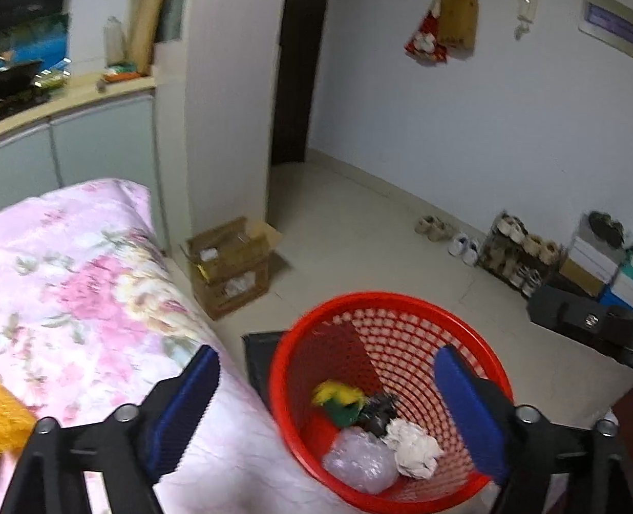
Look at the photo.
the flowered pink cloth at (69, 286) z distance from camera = 22.0 centimetres
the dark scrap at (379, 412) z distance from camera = 33.2 centimetres
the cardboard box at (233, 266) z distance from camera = 101.2 centimetres
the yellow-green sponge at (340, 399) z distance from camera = 32.2 centimetres
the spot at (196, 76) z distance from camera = 72.5 centimetres
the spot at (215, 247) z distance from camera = 107.2 centimetres
